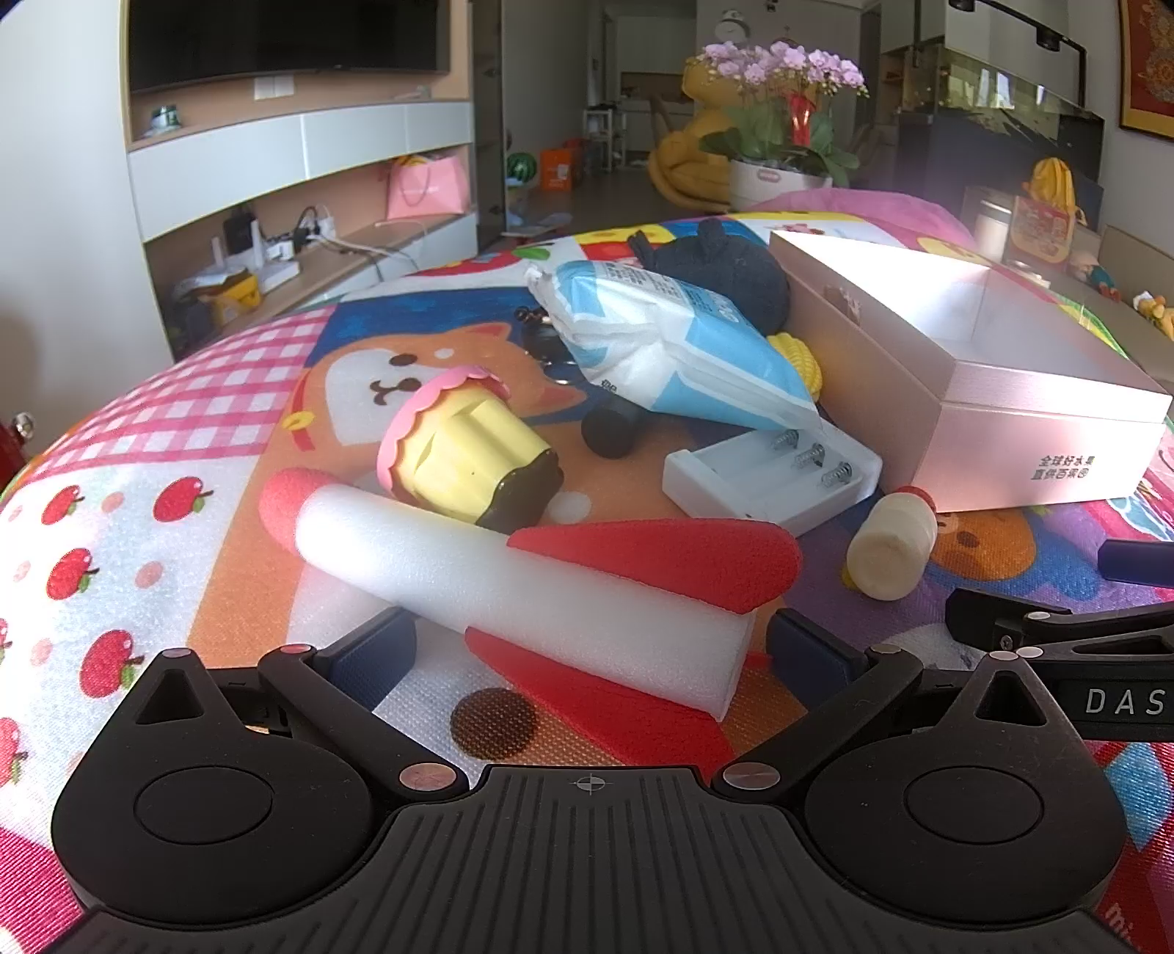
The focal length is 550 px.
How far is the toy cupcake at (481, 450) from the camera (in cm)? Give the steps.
True size ≈ 5.7 cm
Opposite edges: (396, 416), (562, 483)
Size in the image = √((562 − 396)² + (483 − 416)²) = 179 px
Distance from the camera = focal length × true size ÷ size in the image = 550 × 5.7 ÷ 179 = 17.5 cm
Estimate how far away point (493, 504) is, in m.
0.16
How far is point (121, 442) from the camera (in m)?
0.22
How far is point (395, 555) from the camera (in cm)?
13.4
